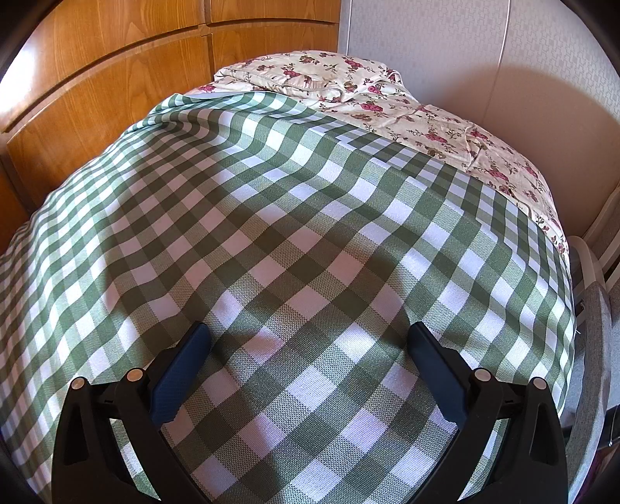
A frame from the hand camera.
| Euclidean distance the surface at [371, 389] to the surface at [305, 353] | 32mm. |
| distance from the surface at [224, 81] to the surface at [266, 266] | 356mm. |
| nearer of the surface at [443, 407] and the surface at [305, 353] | The surface at [443, 407]. |
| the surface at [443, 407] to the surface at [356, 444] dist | 36mm. |
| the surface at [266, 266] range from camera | 123mm. |
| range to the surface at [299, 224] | 141mm. |
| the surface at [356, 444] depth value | 72mm. |
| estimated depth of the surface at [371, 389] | 87mm. |
